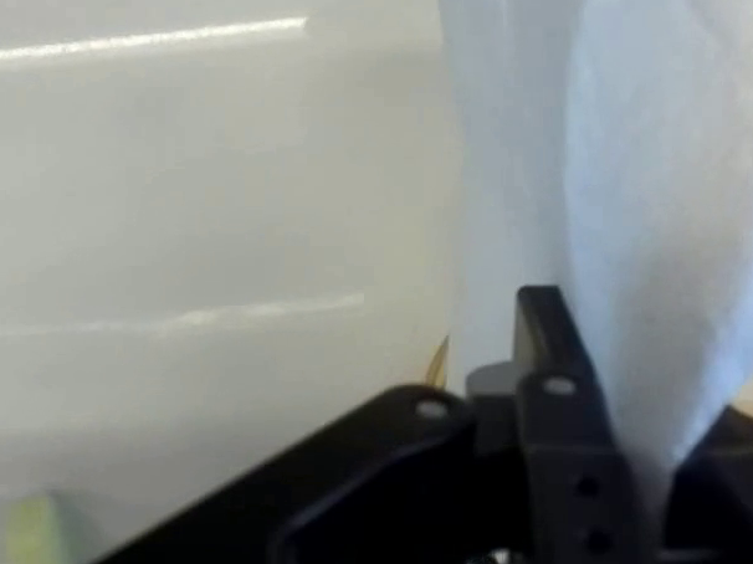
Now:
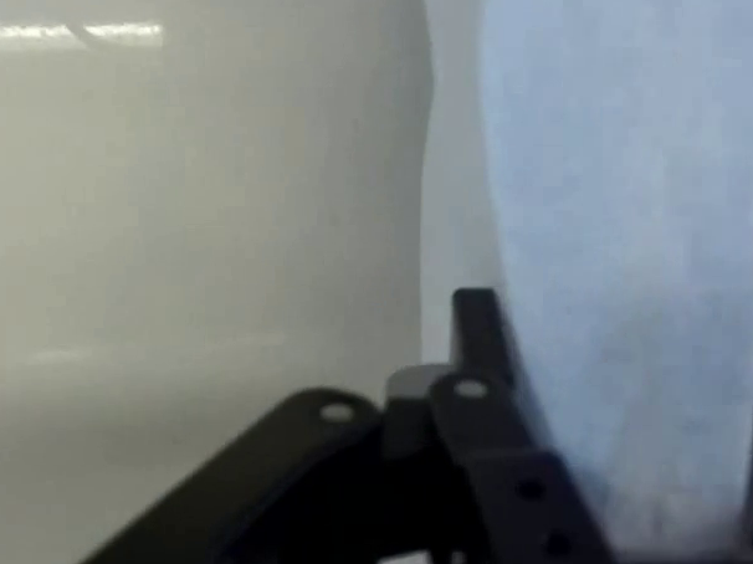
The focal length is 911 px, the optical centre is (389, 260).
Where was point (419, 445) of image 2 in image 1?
on the gripper
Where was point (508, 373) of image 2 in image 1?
on the gripper
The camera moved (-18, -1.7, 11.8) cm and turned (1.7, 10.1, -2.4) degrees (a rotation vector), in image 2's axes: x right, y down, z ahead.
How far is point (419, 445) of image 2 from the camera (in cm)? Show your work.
Match in image 1: it moves with the camera, so can't triangulate
Depth by eye ≈ 12.0 cm
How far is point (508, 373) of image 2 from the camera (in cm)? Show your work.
Match in image 1: it moves with the camera, so can't triangulate
Depth by eye ≈ 14.0 cm
